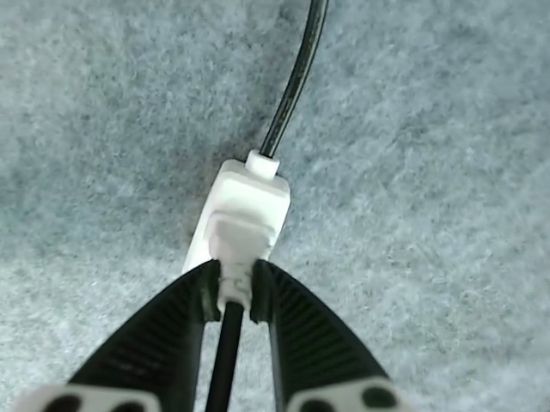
Can you tell me which is farther away, pixel column 263, row 364 or the socket block located at column 253, row 192? Answer in a sentence.
It would be pixel column 263, row 364.
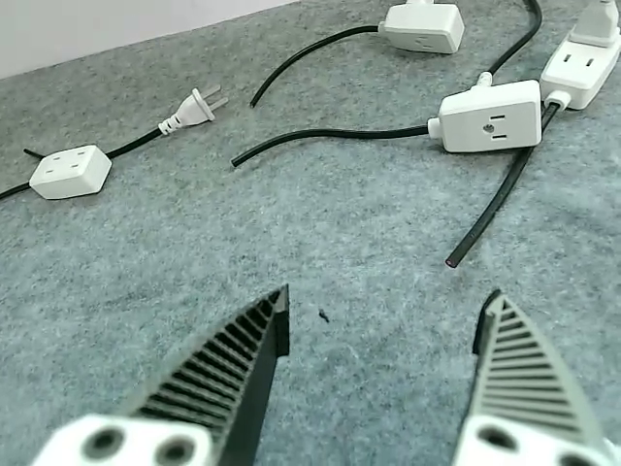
Can you tell me which is farther away, pixel column 539, row 16 or the grey tabletop located at column 340, row 244? Answer in a sentence.
It would be pixel column 539, row 16.
